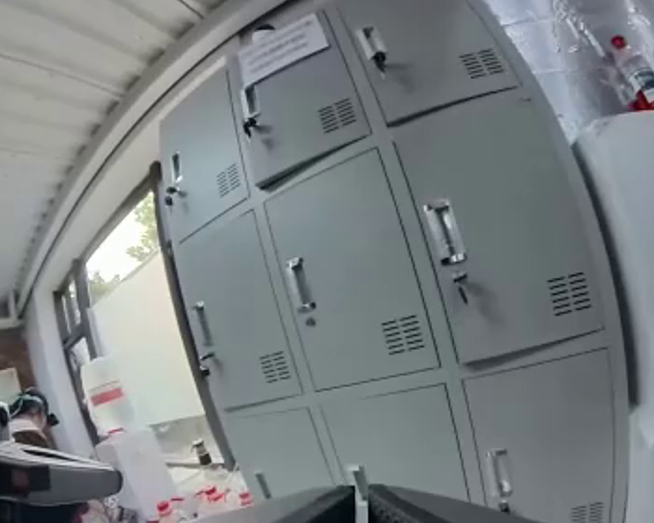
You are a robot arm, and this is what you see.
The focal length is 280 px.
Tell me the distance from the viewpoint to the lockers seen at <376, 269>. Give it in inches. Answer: 19.8 in from the camera.
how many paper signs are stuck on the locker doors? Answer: there's one paper sign, near the top.
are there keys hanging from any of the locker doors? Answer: yes, from several of them
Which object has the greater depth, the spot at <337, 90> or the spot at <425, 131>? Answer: My answer is the spot at <337, 90>.
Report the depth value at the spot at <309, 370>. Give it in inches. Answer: The depth is 21.4 in.
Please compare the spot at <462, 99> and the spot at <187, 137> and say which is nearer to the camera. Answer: The nearer one is the spot at <462, 99>.
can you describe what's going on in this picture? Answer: a big grey metal cabinet with a grid of locker doors fills most of the view, and it looks tilted because of the camera angle. there's a window on the left with some greenery outside, and a person is partly visible at the left edge. some bottles with red caps are gathered near the bottom, and the dark tips of the gripper poke in at the bottom edge.
